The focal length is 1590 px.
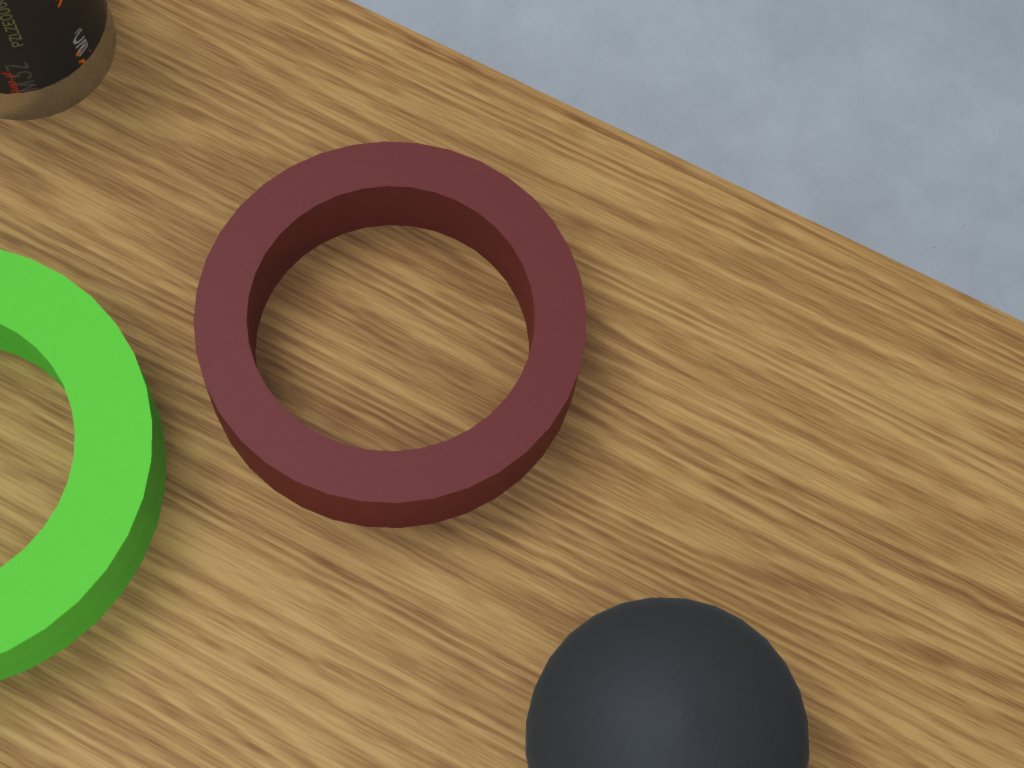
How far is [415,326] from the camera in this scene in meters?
0.445

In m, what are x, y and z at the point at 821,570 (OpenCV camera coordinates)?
(0.083, 0.050, 0.427)

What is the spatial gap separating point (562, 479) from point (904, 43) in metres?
0.519

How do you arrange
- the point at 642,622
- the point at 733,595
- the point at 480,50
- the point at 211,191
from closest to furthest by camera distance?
the point at 642,622 → the point at 733,595 → the point at 211,191 → the point at 480,50

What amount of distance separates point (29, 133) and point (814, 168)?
47.8 cm

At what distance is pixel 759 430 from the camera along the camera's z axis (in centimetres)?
44.0

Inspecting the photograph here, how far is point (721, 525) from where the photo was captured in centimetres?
42.9

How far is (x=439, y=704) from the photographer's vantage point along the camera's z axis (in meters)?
0.409

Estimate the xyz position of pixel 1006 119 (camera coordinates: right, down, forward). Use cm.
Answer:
(26.4, -14.1, 84.9)

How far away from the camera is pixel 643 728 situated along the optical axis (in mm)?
344

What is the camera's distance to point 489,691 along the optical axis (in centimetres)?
41.0

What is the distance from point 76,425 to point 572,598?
0.446ft

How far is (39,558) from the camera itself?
1.286 ft

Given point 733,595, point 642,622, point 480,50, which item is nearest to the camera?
point 642,622

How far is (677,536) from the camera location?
0.428 m

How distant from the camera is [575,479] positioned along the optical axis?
0.432m

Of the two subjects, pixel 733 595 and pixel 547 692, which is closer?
pixel 547 692

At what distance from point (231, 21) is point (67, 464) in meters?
0.144

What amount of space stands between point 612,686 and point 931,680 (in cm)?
11.1

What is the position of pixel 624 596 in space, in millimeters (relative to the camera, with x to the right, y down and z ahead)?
(30, 56, 421)

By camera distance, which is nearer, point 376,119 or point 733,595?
point 733,595

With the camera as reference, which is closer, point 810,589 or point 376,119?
point 810,589

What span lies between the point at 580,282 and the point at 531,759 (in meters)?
0.129
